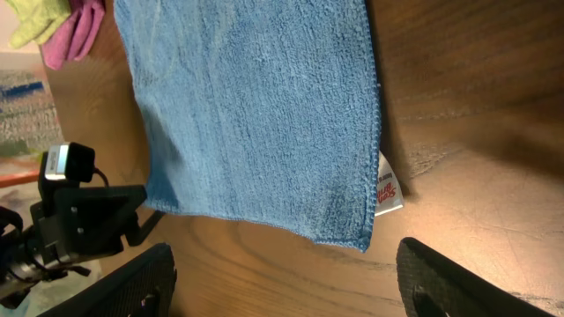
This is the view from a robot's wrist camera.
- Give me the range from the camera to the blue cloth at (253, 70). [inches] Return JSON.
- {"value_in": 7.7}
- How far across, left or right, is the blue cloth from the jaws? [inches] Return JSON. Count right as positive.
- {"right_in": -0.7}
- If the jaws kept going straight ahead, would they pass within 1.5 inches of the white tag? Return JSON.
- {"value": false}
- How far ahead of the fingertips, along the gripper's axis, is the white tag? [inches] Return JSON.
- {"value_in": 2.0}
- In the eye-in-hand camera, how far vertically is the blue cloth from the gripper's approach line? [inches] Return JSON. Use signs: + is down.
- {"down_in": -1.7}
